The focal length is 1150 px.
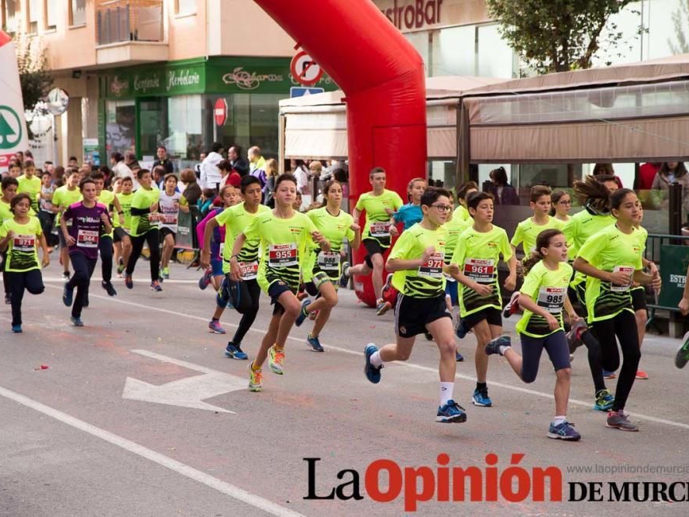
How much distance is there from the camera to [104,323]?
45.4 feet

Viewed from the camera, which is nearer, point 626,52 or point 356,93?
point 356,93

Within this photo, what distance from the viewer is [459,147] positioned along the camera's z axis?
1595 centimetres

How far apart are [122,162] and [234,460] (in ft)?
66.3

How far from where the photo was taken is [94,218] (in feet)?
46.9

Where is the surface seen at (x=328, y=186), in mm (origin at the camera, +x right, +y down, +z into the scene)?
(-184, -815, 12999)

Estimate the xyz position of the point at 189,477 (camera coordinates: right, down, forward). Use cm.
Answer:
(-94, 133, 696)

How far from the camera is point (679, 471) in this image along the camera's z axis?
708cm

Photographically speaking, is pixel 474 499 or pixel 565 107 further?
pixel 565 107

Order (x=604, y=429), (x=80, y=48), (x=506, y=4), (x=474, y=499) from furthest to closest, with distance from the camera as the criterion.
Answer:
(x=80, y=48)
(x=506, y=4)
(x=604, y=429)
(x=474, y=499)

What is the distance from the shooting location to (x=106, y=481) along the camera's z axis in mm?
6844

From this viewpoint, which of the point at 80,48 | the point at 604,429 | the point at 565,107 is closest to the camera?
the point at 604,429

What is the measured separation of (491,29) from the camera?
24546 mm

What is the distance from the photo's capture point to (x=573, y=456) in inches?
293

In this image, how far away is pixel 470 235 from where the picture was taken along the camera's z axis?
9547 millimetres

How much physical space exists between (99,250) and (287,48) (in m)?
16.9

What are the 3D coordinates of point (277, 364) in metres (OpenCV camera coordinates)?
(-0.57, 0.91, 9.86)

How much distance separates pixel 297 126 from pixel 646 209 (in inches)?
293

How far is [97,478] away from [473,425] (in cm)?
284

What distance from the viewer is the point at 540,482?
683 cm

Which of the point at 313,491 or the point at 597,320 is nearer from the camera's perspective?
the point at 313,491

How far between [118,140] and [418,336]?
25815mm

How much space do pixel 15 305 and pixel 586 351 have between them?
20.9 feet
